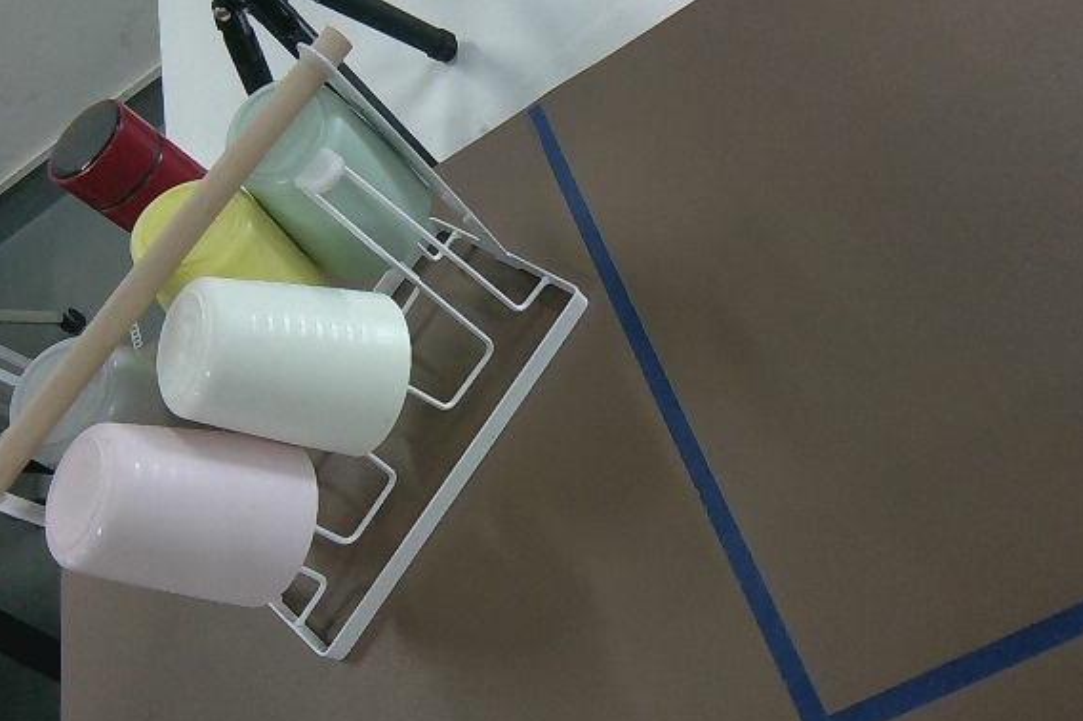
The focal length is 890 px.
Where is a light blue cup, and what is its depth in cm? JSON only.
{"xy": [328, 149], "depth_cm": 37.4}
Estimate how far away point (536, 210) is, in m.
0.52
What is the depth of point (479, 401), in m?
0.47
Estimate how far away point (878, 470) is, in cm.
37.2
